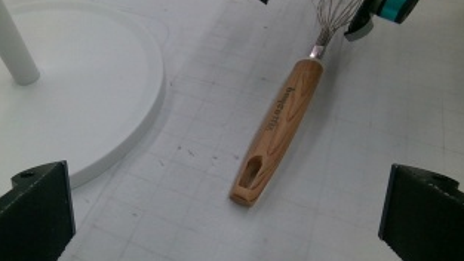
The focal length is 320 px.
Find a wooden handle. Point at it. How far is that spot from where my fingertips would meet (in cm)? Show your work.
Where the fingertips would meet: pixel (221, 178), depth ≈ 11.4 cm
Wooden handle: pixel (285, 116), depth ≈ 20.8 cm
Ahead = object depth - fingertip depth = 20.8 - 11.4 = 9.4 cm
Right of the fingertips ≈ 4.9 cm
Down from the fingertips ≈ -3.4 cm
Distance = sqrt(ahead^2 + right^2 + down^2) = sqrt(9.4^2 + 4.9^2 + (-3.4)^2) = 11.1 cm
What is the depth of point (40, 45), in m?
0.27
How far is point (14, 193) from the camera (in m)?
0.07
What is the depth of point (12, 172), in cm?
19.8
